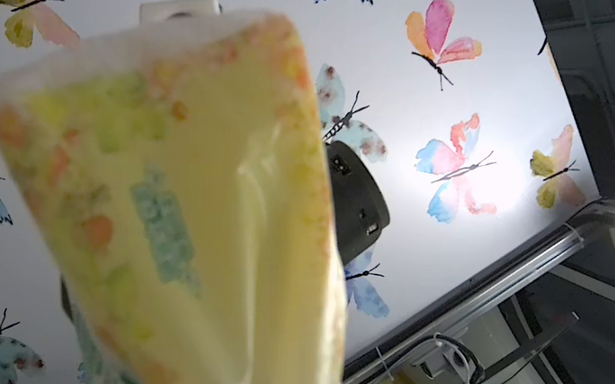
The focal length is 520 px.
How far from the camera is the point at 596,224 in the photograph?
0.86 meters

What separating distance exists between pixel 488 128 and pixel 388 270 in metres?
0.25

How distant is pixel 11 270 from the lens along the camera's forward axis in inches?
25.42

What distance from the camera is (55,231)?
7.2cm

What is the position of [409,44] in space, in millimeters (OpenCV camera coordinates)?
(136, -194, 760)

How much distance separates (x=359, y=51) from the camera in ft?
2.43

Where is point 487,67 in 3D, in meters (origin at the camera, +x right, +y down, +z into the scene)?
(0.253, -0.169, 0.803)

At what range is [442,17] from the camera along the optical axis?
0.77 meters

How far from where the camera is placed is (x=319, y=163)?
0.09 meters

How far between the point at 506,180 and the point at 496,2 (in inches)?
9.61

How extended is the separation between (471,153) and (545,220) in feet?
0.55

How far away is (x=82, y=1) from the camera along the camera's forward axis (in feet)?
2.05

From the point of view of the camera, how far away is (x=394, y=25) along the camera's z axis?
74.9cm

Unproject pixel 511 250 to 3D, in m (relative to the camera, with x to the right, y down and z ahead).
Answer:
(0.306, 0.085, 0.863)

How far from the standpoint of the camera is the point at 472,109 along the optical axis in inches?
31.74
